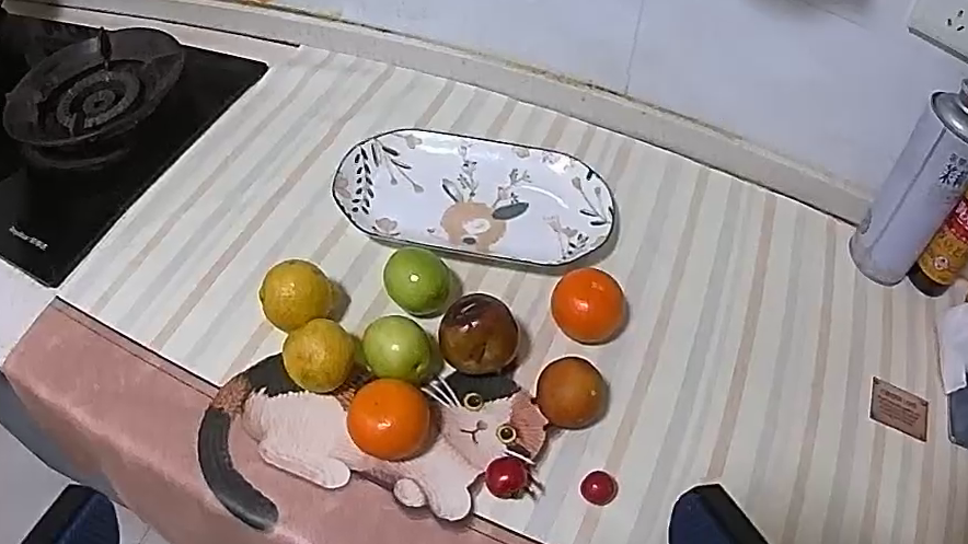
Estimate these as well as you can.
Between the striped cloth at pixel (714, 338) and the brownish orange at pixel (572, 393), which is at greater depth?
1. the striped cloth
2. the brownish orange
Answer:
1
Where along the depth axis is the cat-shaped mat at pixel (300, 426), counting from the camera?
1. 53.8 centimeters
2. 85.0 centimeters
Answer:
1
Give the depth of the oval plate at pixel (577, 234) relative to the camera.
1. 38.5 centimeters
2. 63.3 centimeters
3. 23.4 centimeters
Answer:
2
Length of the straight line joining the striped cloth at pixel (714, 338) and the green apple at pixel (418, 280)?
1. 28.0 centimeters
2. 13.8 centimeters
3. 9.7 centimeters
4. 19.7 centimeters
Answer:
1
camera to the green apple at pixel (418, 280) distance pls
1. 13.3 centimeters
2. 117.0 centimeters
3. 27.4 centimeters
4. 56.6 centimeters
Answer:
4
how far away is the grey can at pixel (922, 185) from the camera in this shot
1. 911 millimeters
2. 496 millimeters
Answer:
2
